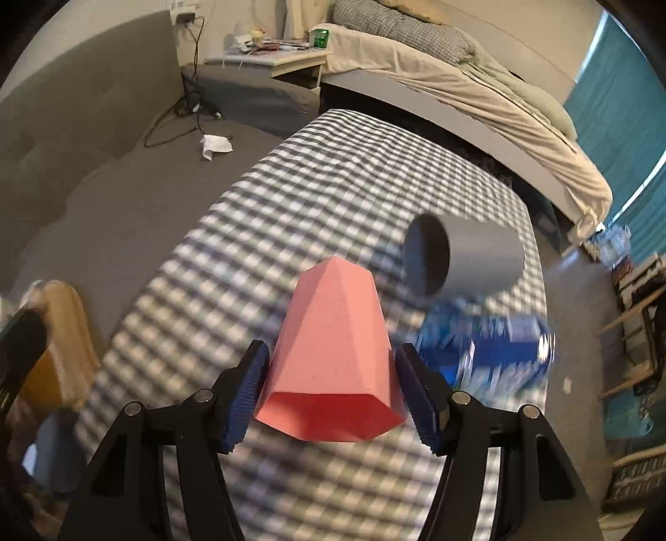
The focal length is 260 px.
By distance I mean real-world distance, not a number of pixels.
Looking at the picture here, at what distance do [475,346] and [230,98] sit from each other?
86.4 cm

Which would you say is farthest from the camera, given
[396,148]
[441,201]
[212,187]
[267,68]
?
[267,68]

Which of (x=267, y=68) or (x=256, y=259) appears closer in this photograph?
(x=256, y=259)

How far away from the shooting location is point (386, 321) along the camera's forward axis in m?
0.196

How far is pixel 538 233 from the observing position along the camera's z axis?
1.212m

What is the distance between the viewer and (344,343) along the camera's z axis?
101mm

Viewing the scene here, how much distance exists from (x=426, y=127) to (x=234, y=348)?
171.3cm

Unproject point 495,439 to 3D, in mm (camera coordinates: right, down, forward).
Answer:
(51, 51, 57)

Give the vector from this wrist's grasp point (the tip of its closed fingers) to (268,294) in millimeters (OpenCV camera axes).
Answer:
(-49, -25, 59)

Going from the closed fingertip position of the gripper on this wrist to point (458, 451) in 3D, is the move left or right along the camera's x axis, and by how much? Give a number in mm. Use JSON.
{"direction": "right", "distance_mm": 31}

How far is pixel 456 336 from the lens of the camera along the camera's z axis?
133mm

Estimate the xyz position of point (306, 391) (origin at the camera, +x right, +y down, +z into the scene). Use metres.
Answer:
(-0.009, 0.038, 0.081)

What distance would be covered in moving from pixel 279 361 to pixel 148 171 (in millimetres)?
689

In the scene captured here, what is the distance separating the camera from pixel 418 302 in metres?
0.210

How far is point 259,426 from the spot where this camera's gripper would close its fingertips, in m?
0.077

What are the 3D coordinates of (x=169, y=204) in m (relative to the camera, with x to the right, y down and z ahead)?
(-0.357, -0.164, 0.462)

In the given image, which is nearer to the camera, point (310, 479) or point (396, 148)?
point (310, 479)

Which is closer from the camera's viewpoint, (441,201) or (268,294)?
(268,294)

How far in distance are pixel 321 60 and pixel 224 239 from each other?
4.062 feet

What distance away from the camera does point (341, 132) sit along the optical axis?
12.88 inches

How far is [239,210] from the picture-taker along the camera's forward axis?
0.731ft

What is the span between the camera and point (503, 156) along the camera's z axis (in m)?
0.989

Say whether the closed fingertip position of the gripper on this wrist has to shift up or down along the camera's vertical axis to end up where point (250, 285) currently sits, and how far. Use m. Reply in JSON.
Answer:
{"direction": "up", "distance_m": 0.033}

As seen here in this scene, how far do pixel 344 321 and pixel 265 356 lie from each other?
38mm

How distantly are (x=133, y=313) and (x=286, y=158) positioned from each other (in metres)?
0.230

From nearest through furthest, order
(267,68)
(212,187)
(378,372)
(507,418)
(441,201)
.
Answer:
1. (507,418)
2. (378,372)
3. (441,201)
4. (212,187)
5. (267,68)

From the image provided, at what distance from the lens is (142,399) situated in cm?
12.9
